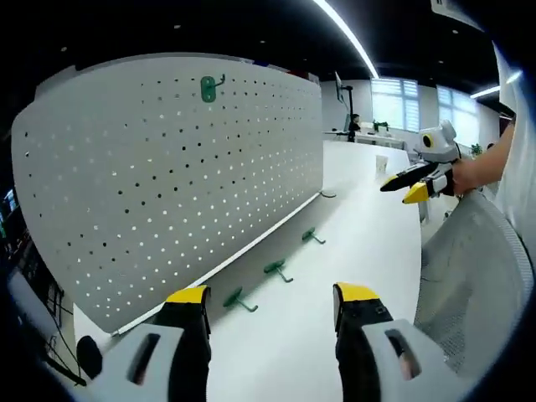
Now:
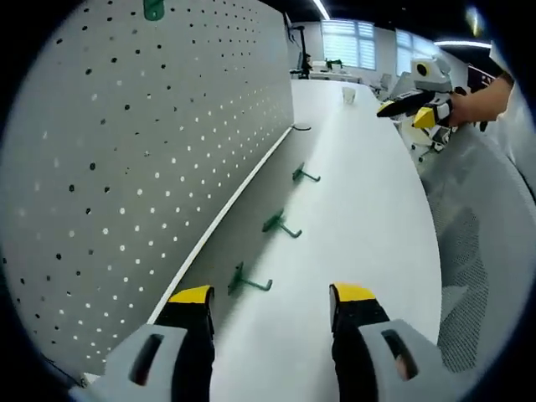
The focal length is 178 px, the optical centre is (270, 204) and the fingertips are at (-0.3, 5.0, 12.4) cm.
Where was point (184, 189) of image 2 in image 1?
[203, 235]
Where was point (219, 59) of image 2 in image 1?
[259, 134]
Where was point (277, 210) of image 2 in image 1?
[280, 259]
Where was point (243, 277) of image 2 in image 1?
[238, 298]
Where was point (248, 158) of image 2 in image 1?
[270, 216]
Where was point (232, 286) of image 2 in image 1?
[227, 302]
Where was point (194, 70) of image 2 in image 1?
[238, 143]
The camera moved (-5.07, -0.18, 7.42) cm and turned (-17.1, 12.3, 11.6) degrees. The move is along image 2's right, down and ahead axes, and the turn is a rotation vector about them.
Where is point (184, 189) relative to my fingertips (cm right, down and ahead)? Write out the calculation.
In image 1: (203, 235)
Lens distortion: too large to triangulate
Depth by eye ≈ 19.3 cm
Right of the camera ≈ -10.2 cm
Down from the camera ≈ -1.8 cm
From the fingertips = (right, down, depth) − fingertips = (-10.2, -1.8, 19.3) − (-0.3, 5.0, 12.4) = (-9.9, -6.8, 6.9) cm
Between the fingers? no
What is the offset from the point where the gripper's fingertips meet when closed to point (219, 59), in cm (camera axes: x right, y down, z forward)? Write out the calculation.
In image 1: (259, 134)
Lens distortion: too large to triangulate
Depth by eye ≈ 17.3 cm
Right of the camera ≈ -6.9 cm
Down from the camera ≈ -19.8 cm
From the fingertips = (right, down, depth) − fingertips = (-6.9, -19.8, 17.3) − (-0.3, 5.0, 12.4) = (-6.6, -24.8, 4.9) cm
Between the fingers? no
